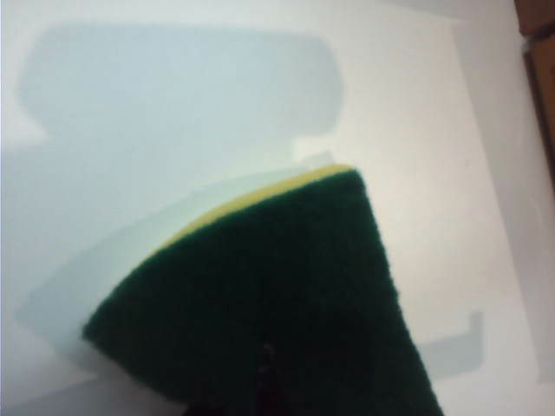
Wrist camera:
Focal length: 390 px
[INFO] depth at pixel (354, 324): 9 centimeters
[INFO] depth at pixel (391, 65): 13 centimeters
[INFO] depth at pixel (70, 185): 9 centimeters
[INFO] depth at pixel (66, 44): 9 centimeters
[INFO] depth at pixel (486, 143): 14 centimeters
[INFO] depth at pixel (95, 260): 10 centimeters
